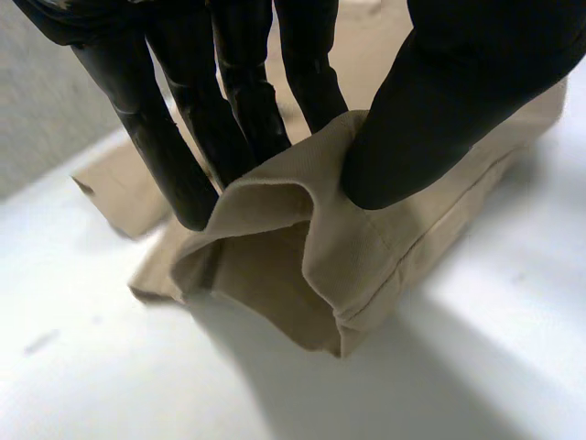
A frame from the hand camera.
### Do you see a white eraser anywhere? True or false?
False

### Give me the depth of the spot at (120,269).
About 29.2 centimetres

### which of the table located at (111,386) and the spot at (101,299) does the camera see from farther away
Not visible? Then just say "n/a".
The spot at (101,299)

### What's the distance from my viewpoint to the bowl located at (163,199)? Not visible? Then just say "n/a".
n/a

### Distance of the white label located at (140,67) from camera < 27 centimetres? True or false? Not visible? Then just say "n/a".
n/a

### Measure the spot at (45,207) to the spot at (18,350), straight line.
About 30.1 centimetres

